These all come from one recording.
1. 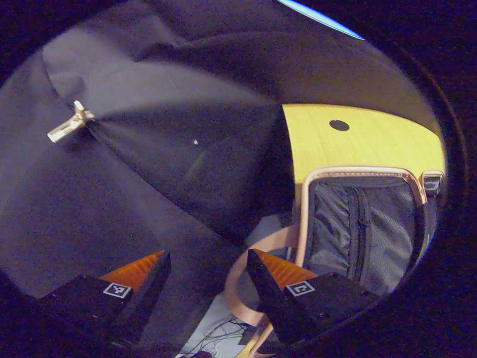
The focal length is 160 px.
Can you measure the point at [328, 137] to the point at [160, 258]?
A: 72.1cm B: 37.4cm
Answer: B
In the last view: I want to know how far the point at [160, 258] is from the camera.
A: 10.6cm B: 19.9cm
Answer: A
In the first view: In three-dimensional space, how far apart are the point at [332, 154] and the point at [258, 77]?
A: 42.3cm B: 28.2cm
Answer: B
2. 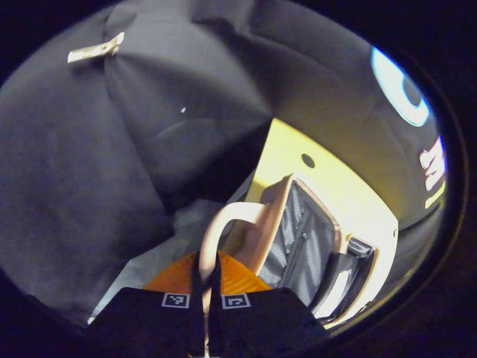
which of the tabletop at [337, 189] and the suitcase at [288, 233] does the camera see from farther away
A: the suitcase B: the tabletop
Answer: B
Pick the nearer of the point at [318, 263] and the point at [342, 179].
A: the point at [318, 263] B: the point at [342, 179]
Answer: A
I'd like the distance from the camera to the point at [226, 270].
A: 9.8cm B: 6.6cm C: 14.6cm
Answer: A
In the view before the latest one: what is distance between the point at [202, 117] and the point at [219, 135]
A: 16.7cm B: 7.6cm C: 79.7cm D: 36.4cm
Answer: B
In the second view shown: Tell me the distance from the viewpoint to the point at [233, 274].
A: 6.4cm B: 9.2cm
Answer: B
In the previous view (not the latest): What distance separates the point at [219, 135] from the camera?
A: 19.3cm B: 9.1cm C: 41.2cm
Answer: C
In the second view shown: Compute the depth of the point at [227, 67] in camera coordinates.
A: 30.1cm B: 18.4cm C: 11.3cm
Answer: A
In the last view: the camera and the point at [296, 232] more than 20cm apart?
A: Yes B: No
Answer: A
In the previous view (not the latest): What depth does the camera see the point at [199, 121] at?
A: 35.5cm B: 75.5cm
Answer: A
